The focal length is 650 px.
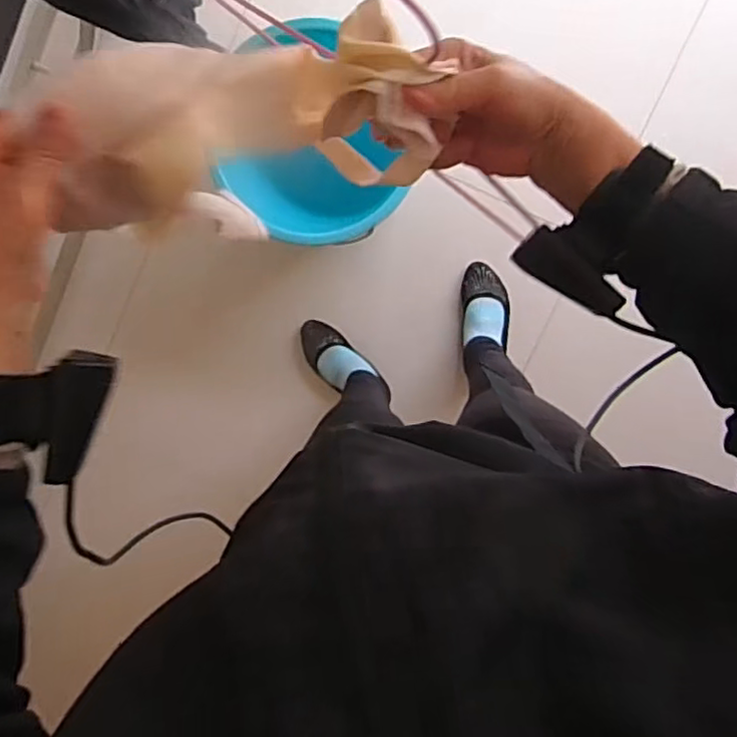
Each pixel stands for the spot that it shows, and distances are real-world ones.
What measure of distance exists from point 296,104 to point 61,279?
3.304ft

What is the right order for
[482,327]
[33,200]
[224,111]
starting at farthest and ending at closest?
[482,327], [224,111], [33,200]

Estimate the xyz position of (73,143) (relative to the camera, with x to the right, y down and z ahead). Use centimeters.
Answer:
(-15.9, -12.3, 34.0)

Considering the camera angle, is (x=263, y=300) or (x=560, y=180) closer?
(x=560, y=180)

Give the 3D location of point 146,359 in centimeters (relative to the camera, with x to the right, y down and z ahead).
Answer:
(-48.6, -3.1, 144.8)

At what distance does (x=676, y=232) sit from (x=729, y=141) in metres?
2.00

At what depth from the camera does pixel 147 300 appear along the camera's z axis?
55.06 inches

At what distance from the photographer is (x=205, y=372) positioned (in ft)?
4.76

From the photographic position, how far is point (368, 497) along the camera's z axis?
25.2cm

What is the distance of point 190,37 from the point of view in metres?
0.52

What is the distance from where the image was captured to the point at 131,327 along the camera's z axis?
4.652 feet

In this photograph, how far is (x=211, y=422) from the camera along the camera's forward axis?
4.846ft

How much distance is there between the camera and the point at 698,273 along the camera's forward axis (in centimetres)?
34.6

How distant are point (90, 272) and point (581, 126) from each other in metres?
1.24

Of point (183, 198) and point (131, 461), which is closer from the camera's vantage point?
point (183, 198)

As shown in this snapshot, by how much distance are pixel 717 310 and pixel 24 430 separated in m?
0.38

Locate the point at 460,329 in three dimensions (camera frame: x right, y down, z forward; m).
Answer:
(0.190, -0.089, 1.345)

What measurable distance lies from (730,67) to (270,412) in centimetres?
164.1

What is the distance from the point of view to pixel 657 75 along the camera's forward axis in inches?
47.82

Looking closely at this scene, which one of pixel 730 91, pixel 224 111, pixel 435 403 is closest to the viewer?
pixel 224 111

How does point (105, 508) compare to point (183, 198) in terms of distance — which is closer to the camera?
point (183, 198)

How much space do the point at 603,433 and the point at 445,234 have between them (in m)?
0.57

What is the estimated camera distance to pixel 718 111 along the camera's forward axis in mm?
1931
